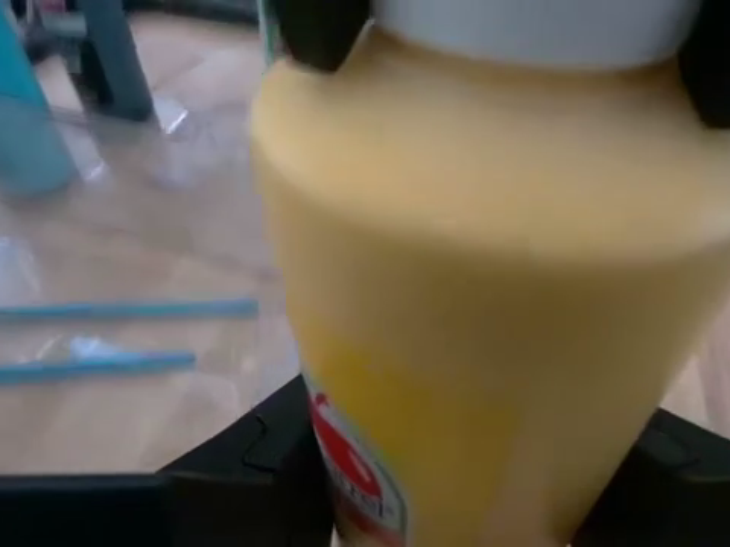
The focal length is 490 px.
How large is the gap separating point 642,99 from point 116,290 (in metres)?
0.276

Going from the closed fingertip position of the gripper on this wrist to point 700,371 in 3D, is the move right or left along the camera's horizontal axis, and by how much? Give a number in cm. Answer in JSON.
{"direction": "right", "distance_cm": 15.3}

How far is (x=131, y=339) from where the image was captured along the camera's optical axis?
0.247 meters

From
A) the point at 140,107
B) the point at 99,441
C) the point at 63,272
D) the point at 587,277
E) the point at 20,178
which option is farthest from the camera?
the point at 140,107

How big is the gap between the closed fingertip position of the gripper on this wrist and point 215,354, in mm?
160

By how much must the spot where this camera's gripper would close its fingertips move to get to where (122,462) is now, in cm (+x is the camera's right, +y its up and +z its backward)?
(-11.5, -5.8, -9.7)

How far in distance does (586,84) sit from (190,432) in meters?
0.214

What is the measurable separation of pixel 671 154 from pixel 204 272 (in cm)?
26.5

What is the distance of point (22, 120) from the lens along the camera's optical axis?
28.8cm

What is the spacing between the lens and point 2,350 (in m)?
0.242

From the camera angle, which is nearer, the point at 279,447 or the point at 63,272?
the point at 279,447

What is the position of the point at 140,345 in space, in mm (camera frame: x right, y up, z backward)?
(-109, -35, -244)

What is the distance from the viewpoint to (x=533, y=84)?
4.3 cm

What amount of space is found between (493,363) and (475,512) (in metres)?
0.027

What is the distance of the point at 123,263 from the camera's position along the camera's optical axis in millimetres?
283

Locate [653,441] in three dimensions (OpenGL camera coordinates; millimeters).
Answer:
(38, -22, -62)

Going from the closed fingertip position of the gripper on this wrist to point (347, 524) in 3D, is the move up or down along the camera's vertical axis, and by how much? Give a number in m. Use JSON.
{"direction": "down", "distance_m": 0.019}

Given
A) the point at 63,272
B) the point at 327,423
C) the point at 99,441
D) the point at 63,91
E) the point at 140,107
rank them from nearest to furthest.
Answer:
the point at 327,423 < the point at 99,441 < the point at 63,272 < the point at 140,107 < the point at 63,91

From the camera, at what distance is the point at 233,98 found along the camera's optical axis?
16.36 inches

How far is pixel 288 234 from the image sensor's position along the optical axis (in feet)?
0.165

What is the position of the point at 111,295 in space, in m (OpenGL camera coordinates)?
(-0.134, -0.012, -0.267)

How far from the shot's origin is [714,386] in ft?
0.758

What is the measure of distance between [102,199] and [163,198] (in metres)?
0.038

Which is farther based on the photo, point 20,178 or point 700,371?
point 20,178

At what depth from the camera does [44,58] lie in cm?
45.0

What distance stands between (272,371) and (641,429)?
19.4 centimetres

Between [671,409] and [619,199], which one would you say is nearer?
[619,199]
